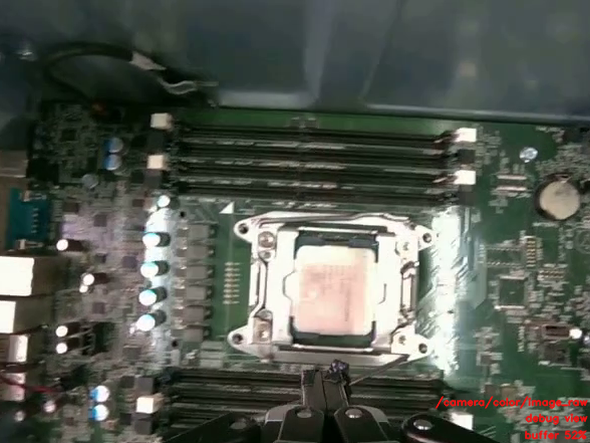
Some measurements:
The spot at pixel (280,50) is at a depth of sixteen centimetres.
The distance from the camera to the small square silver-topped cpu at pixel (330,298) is twenty centimetres.
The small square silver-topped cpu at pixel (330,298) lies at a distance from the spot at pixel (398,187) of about seven centimetres.
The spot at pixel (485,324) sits twenty centimetres from the camera.
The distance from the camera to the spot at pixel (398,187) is twenty-one centimetres.
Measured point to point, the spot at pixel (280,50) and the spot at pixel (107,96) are ten centimetres apart.
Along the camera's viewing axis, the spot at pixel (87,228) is twenty-one centimetres out.
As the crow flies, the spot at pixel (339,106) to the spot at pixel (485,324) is fourteen centimetres.
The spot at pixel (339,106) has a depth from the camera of twenty-one centimetres.
